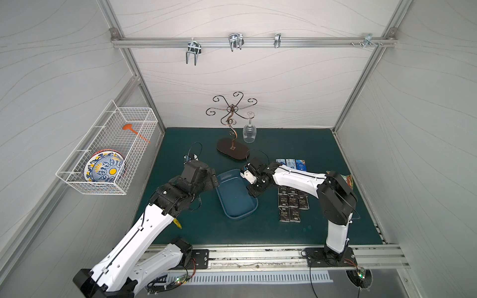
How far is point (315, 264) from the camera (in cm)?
73.6
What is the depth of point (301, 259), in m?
0.770
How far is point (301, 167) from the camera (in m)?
1.013
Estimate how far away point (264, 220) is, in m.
0.865
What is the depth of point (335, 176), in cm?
52.2
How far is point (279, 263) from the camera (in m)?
0.742
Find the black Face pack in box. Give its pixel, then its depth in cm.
(284, 214), 85.3 cm
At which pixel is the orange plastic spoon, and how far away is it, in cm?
(128, 126), 79.6 cm
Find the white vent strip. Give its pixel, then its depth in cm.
(196, 278), 71.5 cm
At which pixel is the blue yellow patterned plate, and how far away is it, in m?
(105, 165), 0.636 m
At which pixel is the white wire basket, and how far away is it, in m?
(108, 159), 0.633 m
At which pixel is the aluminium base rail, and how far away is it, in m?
(264, 256), 0.768 m
